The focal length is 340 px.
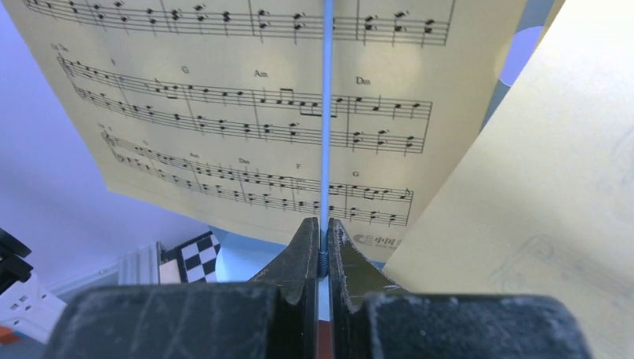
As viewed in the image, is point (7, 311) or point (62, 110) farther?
point (62, 110)

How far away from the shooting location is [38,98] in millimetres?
563

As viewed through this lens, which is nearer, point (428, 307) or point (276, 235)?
point (428, 307)

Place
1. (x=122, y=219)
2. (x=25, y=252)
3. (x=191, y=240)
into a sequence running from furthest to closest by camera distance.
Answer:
(x=191, y=240) > (x=122, y=219) > (x=25, y=252)

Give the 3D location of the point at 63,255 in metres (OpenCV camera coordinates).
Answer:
(-0.560, 0.169, 0.759)

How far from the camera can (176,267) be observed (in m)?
0.790

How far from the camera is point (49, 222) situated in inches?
27.48

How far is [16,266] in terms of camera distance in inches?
15.38

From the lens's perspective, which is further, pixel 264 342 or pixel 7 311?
pixel 7 311

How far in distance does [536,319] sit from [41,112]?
0.734 m

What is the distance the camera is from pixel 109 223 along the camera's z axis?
755 millimetres

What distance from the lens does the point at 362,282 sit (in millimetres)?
80

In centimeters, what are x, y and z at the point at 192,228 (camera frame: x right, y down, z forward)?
(-30.3, 12.0, 83.8)

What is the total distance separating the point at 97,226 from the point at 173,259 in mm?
175

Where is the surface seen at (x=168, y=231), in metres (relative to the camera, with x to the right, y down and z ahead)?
(-0.359, 0.126, 0.829)

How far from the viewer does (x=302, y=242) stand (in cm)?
10.9

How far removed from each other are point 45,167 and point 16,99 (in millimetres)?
131

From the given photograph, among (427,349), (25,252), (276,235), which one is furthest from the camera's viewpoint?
(25,252)

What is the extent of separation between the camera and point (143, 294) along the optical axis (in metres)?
0.033

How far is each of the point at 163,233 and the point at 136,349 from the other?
2.882ft

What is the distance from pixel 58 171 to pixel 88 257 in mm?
245

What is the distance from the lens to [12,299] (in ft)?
1.300

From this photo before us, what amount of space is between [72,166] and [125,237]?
0.708 feet
